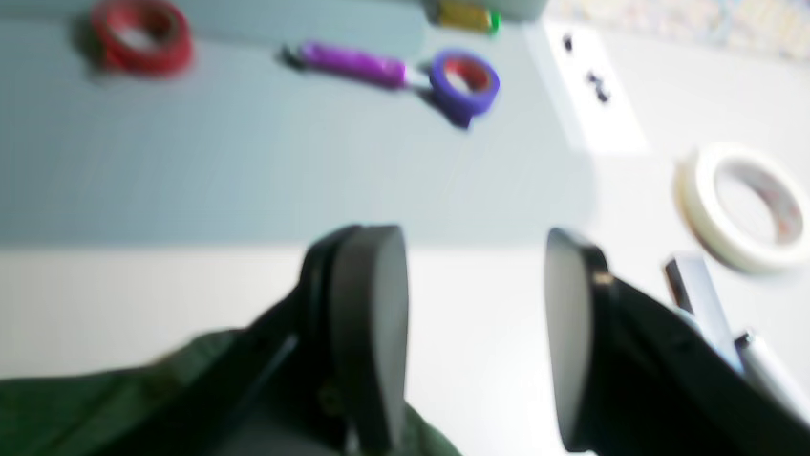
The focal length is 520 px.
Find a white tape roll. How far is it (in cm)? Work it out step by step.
Position in the image: (722, 158)
Endpoints: (693, 154), (801, 263)
Apparent span = √((801 − 693)² + (263 − 154)²) = 153 px
Actual span ≈ 12.0 cm
Depth = focal length × actual span / apparent span = 520 × 12.0 / 153 = 40.8 cm
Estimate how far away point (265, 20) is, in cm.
36.0
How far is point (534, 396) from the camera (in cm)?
30.8
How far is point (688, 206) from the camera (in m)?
0.417
